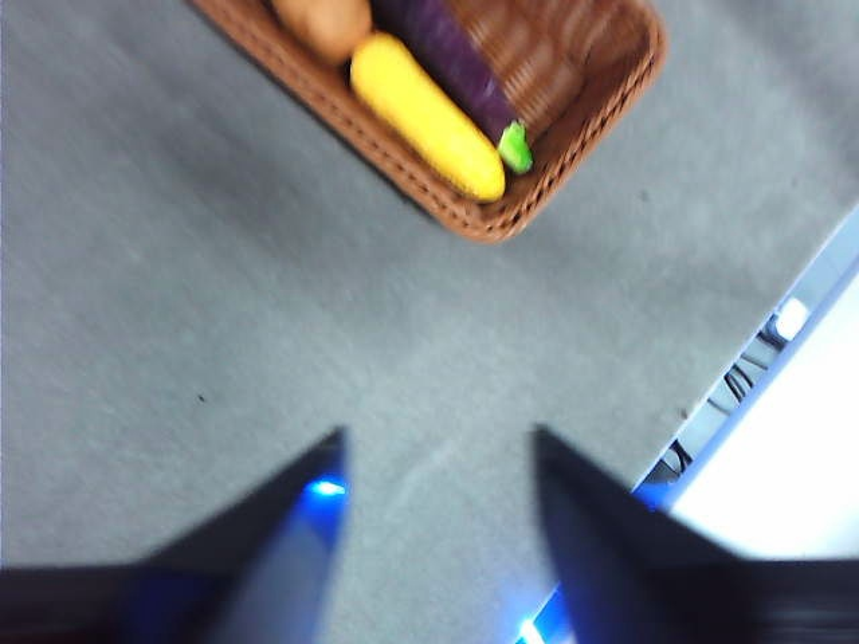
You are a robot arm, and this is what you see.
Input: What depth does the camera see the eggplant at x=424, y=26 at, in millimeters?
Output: 389 millimeters
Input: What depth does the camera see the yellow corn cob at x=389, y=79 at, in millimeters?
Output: 388 millimeters
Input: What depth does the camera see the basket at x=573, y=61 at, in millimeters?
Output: 454 millimeters
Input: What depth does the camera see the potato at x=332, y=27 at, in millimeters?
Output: 391 millimeters
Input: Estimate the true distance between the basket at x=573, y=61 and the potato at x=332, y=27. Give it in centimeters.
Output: 18.0 centimeters
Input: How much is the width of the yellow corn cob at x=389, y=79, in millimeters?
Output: 38 millimeters
